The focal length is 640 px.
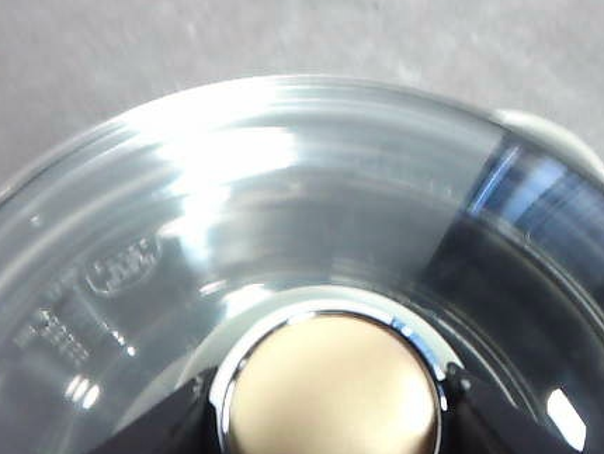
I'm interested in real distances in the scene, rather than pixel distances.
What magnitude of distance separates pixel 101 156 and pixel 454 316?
11.5 centimetres

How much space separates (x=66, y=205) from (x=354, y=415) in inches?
4.67

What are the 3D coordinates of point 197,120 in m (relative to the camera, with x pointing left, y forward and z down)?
(0.031, 0.191, -0.031)

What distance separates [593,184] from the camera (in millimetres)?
183

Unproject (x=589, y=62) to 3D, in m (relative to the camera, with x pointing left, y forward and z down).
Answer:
(-0.187, 0.415, -0.107)

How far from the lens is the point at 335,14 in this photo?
42.9 cm

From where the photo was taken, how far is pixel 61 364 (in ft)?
0.632

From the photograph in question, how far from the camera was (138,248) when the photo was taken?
0.195m

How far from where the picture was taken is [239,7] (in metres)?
0.429

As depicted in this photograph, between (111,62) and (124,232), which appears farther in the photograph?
(111,62)

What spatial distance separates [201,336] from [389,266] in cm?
6.3

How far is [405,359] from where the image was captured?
108 millimetres

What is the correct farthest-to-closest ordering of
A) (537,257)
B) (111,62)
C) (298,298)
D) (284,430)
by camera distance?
1. (111,62)
2. (537,257)
3. (298,298)
4. (284,430)

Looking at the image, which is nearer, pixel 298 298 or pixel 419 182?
pixel 298 298

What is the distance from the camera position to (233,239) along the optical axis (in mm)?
200

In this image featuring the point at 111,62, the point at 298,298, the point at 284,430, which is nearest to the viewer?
the point at 284,430

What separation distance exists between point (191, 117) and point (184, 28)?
25.0 centimetres

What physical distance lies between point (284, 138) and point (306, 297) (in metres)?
0.083

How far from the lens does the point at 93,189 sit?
0.619 feet

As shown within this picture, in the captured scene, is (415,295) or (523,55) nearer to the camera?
(415,295)

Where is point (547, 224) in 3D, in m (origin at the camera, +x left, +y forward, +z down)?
(-0.072, 0.185, -0.001)

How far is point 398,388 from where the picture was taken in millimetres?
105

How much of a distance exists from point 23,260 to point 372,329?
11.7 cm
